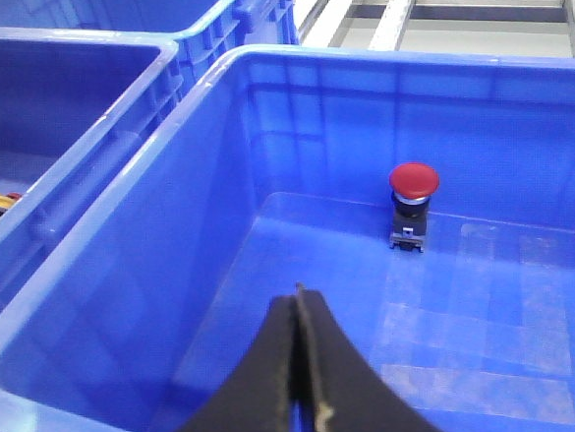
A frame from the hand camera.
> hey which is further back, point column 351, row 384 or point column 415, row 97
Point column 415, row 97.
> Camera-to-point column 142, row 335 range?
30.7 cm.
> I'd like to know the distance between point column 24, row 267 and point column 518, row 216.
36.1 cm.
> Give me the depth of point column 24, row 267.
25.7 cm.
